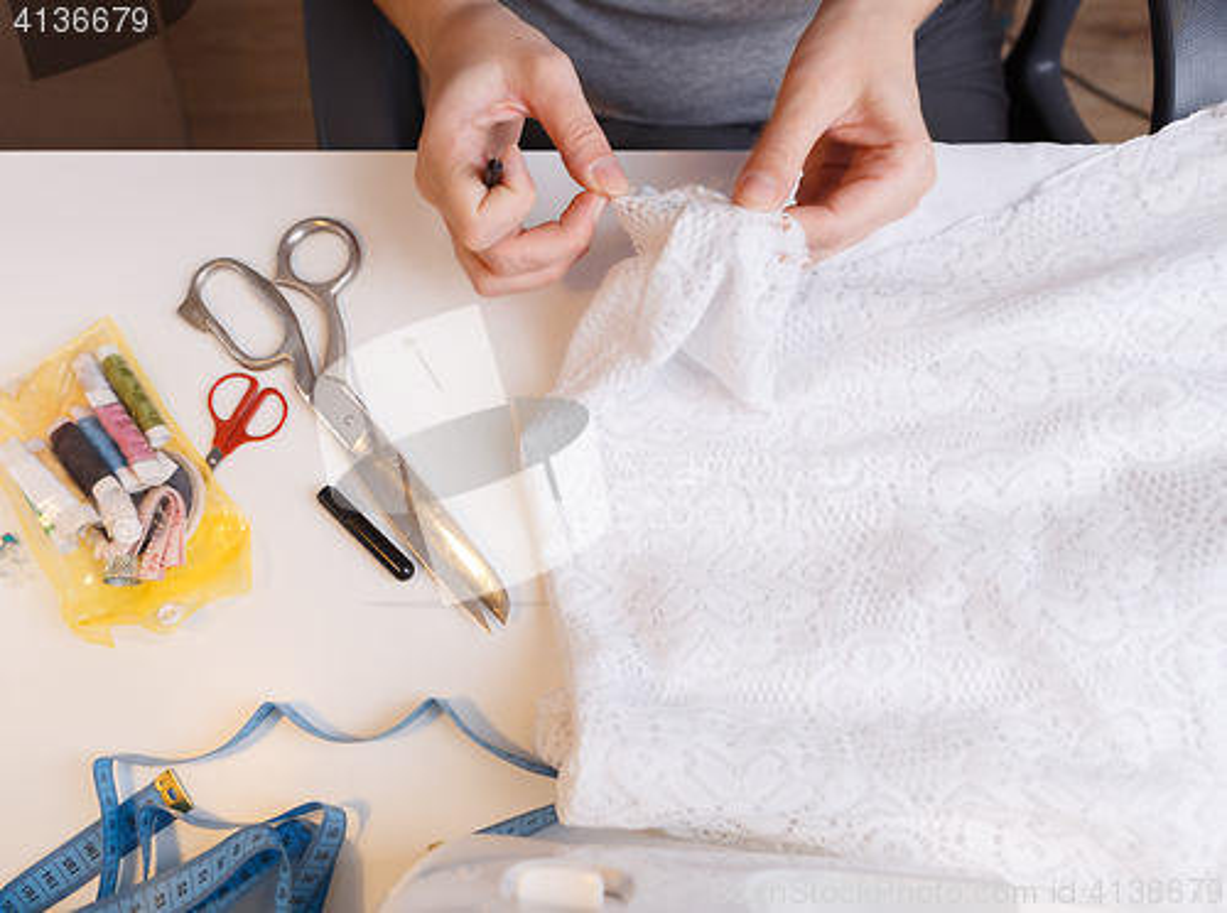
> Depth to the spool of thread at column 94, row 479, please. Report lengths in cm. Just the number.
54.9
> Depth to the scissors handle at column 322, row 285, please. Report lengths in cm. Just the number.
57.6
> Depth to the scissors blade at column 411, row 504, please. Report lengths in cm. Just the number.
55.0
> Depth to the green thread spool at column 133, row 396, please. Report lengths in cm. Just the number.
56.8
